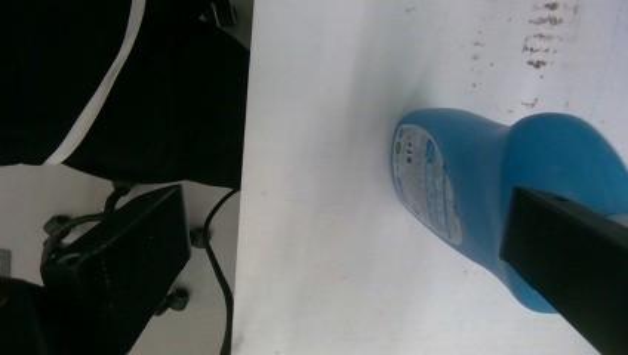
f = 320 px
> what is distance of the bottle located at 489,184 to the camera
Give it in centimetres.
13.2 centimetres
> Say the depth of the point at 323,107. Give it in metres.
0.266 metres
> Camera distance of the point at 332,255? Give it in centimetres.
29.4 centimetres
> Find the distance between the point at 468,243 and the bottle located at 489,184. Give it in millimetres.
46 millimetres
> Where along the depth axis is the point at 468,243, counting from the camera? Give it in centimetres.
16.5 centimetres
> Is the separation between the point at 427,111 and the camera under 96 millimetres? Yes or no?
no
